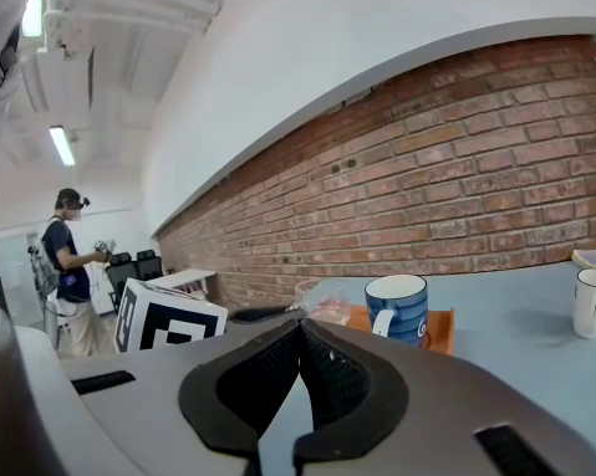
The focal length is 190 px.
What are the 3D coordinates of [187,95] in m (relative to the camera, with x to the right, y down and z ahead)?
(-0.932, -1.190, 1.206)

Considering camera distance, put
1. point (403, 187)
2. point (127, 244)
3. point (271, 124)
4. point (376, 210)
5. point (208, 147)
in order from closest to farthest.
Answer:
point (403, 187) → point (376, 210) → point (271, 124) → point (208, 147) → point (127, 244)

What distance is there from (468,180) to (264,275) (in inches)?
41.56

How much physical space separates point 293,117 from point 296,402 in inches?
31.51

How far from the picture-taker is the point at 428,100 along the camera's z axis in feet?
1.402

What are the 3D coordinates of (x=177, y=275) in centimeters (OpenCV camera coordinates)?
(-123.8, 39.2, 173.8)

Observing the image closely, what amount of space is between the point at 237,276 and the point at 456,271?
1.285 m

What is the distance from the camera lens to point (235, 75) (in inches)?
30.42

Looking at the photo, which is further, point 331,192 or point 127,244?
point 127,244

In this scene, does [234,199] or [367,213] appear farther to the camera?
[234,199]

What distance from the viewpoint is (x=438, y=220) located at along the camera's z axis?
1.632 feet

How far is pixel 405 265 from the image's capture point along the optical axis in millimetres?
592

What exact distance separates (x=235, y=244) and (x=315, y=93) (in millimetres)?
1028

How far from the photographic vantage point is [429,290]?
46.2cm

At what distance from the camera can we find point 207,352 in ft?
0.233

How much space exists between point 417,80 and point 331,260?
0.734 m

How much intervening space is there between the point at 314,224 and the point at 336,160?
279 mm

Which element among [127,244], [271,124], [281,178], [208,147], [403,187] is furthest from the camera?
[127,244]

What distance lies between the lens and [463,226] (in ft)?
1.481

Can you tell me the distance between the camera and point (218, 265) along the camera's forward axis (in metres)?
1.522

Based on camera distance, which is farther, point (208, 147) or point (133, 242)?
point (133, 242)

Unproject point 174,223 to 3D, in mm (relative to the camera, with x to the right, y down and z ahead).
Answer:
(-1643, -188, 2255)

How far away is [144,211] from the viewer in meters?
3.205
